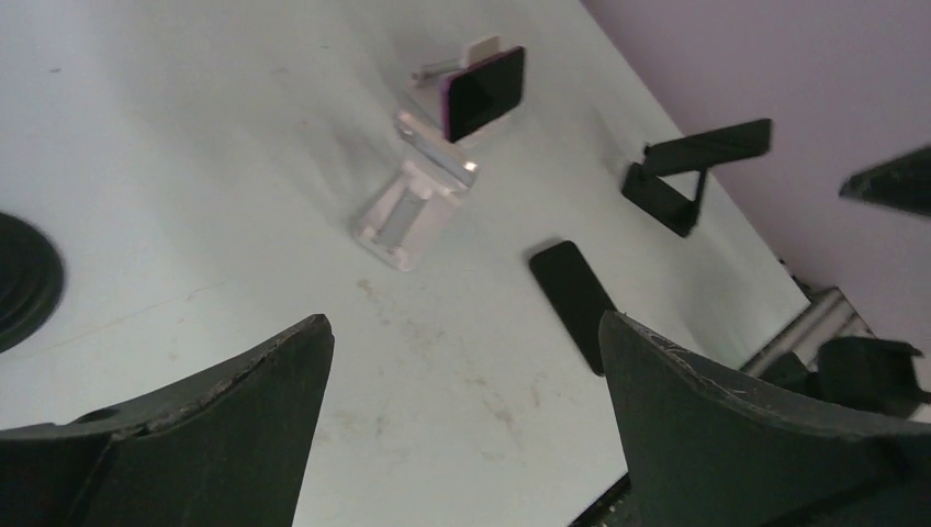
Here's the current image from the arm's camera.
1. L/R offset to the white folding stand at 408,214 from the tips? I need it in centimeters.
4.8 cm left
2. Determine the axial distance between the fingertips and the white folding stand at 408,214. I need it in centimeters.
about 21.1 cm
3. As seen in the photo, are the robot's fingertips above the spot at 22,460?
yes
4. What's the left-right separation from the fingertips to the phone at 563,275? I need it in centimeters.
10.7 cm right
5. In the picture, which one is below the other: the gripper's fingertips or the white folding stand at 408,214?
the gripper's fingertips
